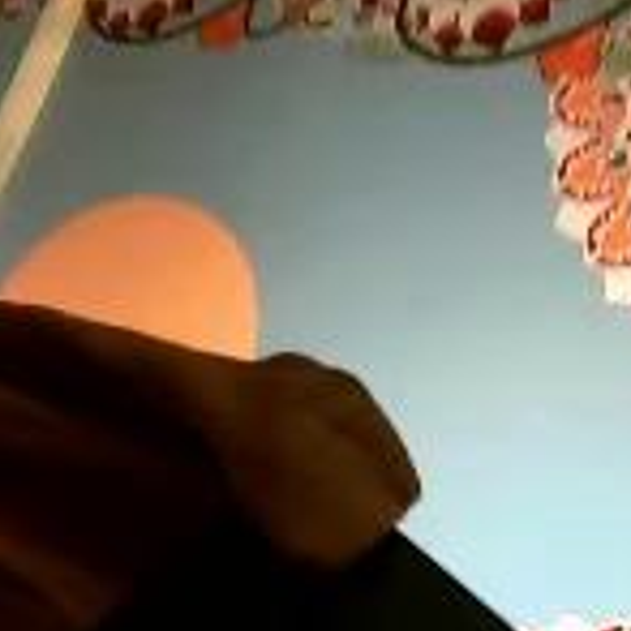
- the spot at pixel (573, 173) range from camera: 67.8 cm
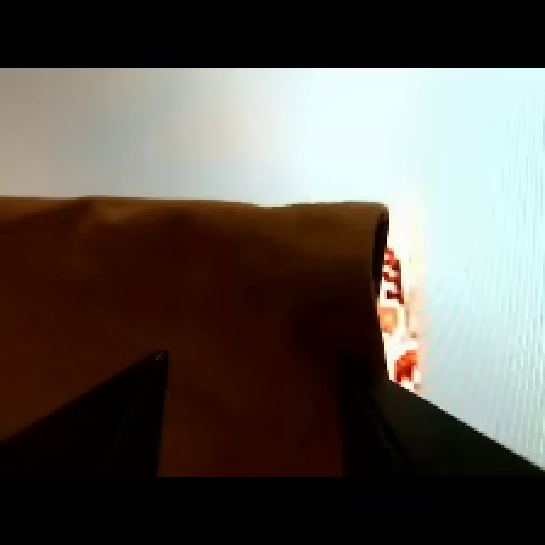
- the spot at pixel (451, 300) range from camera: 22.2 cm
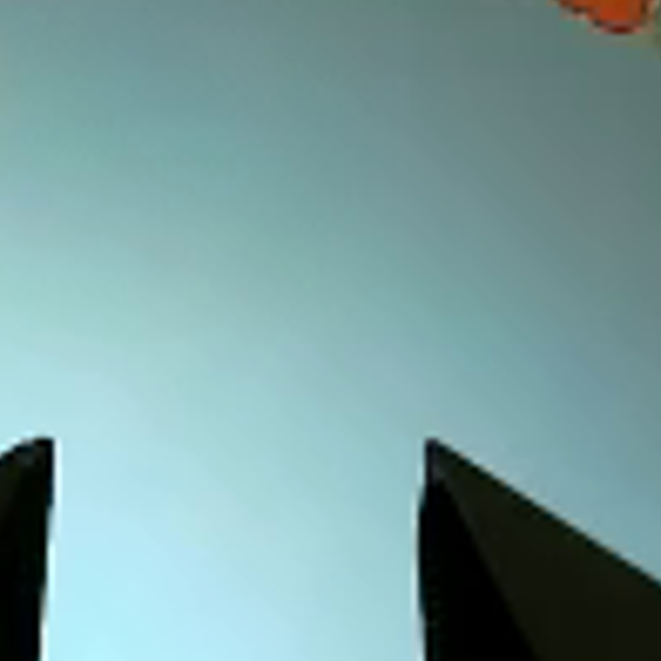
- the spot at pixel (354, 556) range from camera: 54.4 cm
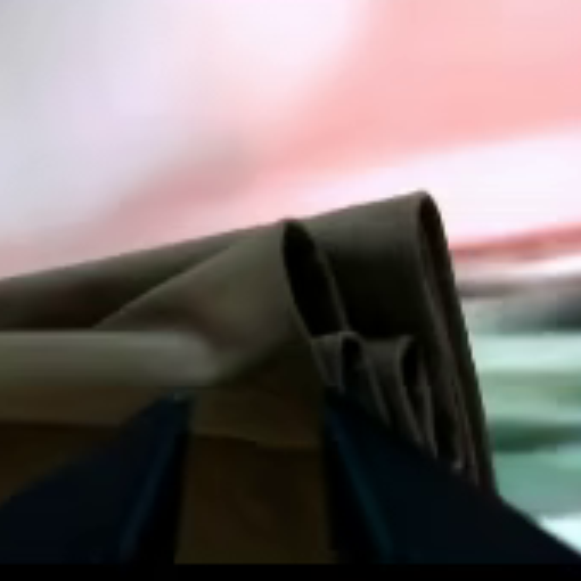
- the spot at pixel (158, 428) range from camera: 13.9 cm
